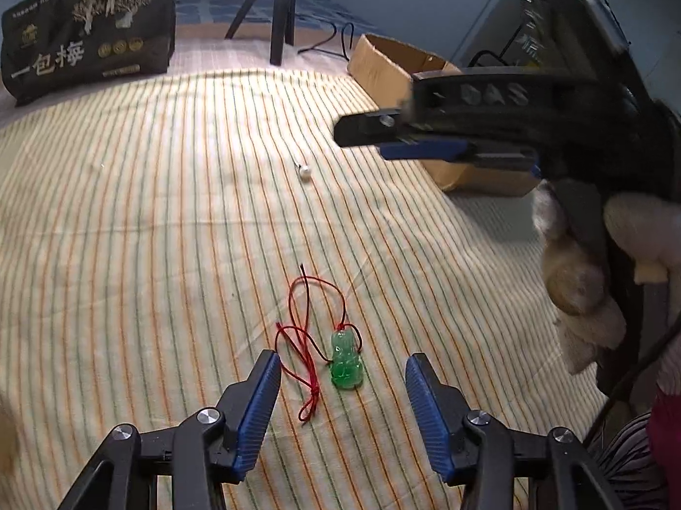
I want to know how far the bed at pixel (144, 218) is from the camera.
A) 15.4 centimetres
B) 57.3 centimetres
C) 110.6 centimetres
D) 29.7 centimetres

A) 15.4 centimetres

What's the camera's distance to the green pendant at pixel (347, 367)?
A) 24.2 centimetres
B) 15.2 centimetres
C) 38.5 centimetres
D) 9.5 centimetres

B) 15.2 centimetres

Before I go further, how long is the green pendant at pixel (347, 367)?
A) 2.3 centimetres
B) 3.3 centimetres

B) 3.3 centimetres

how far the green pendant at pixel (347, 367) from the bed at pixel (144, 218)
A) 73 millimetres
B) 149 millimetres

B) 149 millimetres

